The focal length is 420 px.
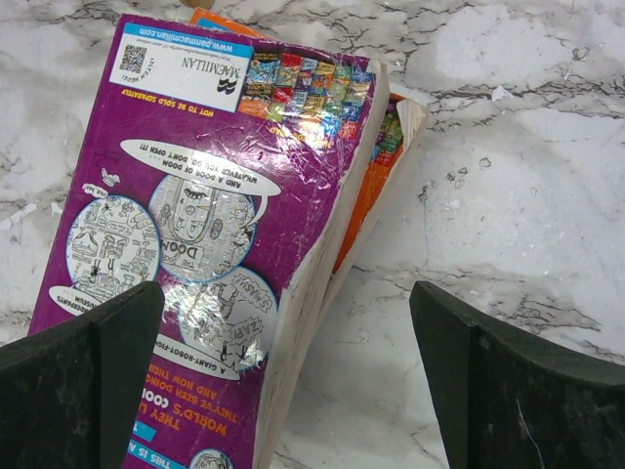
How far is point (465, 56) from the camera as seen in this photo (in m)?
0.229

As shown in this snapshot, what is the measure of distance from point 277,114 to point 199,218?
0.054m

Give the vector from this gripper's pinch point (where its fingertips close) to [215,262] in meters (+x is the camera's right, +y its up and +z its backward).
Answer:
(-0.030, 0.008, -0.026)

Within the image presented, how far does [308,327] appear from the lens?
17.9cm

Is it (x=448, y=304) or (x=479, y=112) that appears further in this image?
(x=479, y=112)

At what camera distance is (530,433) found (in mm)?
74

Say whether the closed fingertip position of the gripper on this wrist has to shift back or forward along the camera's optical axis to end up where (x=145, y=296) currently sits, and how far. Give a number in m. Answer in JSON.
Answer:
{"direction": "back", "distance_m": 0.020}

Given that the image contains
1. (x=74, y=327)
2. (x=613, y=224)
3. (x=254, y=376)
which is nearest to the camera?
(x=74, y=327)

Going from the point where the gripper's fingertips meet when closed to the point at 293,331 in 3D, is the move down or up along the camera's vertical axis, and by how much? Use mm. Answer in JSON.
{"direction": "down", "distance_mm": 19}

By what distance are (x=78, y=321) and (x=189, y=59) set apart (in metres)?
0.126

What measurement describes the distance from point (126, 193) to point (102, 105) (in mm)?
45

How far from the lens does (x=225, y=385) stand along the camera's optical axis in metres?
0.173

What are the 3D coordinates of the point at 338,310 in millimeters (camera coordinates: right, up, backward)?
(14, -43, -238)

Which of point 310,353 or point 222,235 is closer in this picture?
point 222,235

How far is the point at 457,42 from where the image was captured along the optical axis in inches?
9.07

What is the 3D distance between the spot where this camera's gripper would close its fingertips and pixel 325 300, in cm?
4.1

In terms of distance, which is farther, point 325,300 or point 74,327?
point 325,300

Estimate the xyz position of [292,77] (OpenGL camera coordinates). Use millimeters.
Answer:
(-8, 63, -169)

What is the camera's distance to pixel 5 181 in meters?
0.280

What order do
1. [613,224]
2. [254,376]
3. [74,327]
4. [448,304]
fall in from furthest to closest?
1. [613,224]
2. [254,376]
3. [448,304]
4. [74,327]

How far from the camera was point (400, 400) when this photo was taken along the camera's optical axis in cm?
23.1

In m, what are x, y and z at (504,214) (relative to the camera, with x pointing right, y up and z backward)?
(0.101, 0.010, -0.224)

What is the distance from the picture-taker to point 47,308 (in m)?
0.196

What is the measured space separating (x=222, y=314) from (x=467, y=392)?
0.341 feet

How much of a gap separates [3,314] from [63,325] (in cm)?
23.4

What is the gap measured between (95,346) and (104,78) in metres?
0.144

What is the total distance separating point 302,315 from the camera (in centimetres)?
16.9
